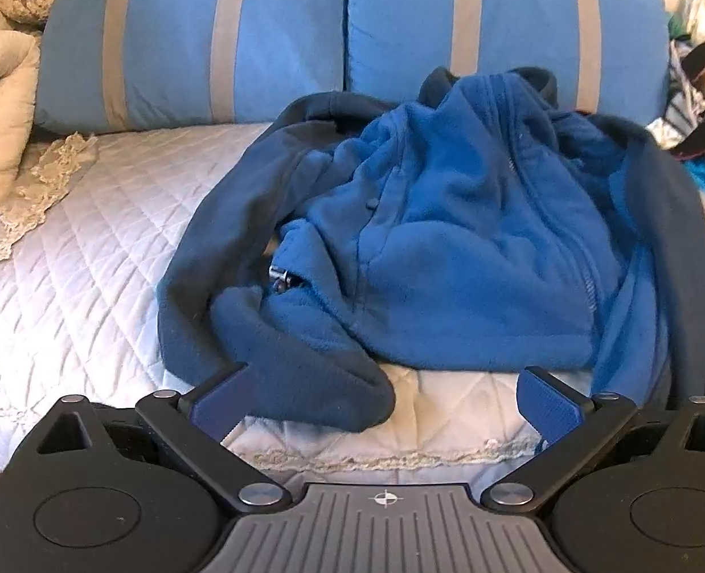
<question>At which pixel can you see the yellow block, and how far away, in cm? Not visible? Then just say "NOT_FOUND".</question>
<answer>NOT_FOUND</answer>
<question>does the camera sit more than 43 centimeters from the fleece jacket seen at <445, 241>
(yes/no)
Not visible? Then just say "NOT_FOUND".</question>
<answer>No</answer>
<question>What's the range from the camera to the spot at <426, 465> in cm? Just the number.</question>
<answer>26.0</answer>
